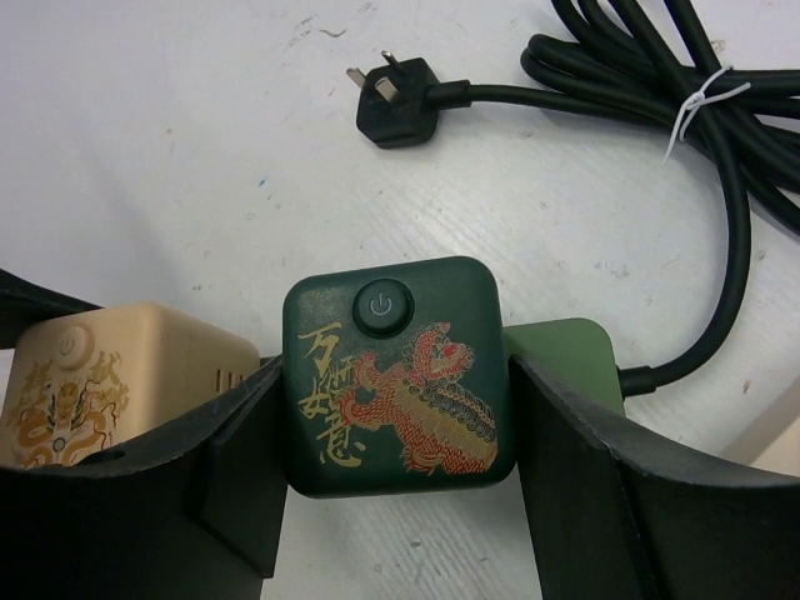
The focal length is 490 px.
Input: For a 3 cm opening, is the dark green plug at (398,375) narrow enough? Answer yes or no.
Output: no
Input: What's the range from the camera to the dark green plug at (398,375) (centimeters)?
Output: 11.5 cm
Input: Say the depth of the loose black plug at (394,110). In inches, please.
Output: 8.7 in
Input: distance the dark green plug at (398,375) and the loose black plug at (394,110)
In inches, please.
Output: 5.9 in
